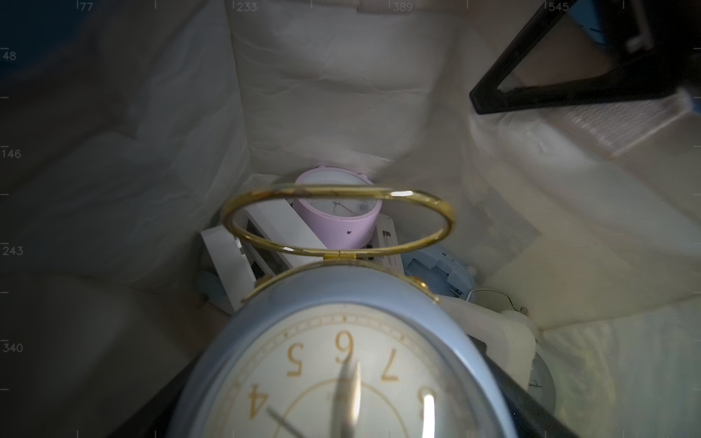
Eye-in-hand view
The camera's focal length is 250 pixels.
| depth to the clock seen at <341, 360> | 58 mm |
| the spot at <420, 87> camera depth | 183 mm |
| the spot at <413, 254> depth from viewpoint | 257 mm |
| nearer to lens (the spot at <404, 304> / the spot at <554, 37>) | the spot at <404, 304> |
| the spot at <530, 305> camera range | 220 mm |
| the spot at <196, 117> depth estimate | 122 mm |
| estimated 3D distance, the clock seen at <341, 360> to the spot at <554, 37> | 171 mm |
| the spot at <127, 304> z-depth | 129 mm |
